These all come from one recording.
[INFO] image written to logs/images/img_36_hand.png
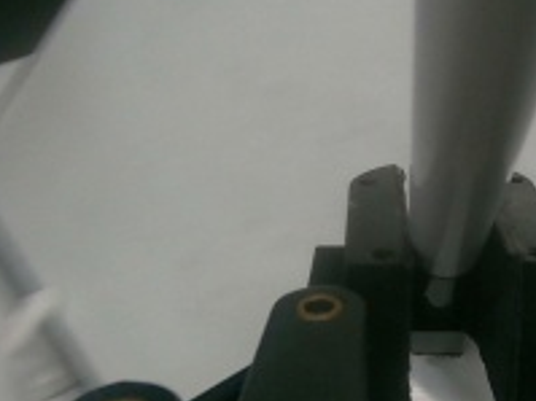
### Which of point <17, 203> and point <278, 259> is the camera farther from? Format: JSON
{"value": "point <17, 203>"}

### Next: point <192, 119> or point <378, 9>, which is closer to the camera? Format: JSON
{"value": "point <378, 9>"}

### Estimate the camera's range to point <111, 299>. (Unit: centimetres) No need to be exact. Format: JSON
{"value_cm": 19}

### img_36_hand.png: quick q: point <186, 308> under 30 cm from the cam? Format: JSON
{"value": true}

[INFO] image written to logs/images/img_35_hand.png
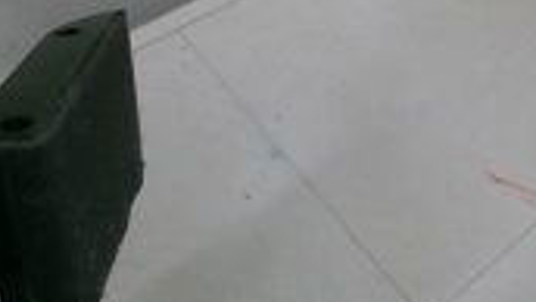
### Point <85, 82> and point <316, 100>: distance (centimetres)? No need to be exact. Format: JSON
{"value_cm": 8}

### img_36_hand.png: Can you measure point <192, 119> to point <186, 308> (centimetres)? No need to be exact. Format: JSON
{"value_cm": 6}

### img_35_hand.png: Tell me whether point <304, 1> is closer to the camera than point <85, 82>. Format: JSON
{"value": false}

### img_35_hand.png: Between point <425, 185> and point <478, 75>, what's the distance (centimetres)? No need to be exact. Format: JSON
{"value_cm": 4}

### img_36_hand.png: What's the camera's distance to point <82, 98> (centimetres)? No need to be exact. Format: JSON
{"value_cm": 24}

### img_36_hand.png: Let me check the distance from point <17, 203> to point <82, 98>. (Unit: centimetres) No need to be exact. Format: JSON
{"value_cm": 5}

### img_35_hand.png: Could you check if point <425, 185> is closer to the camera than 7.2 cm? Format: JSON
{"value": false}

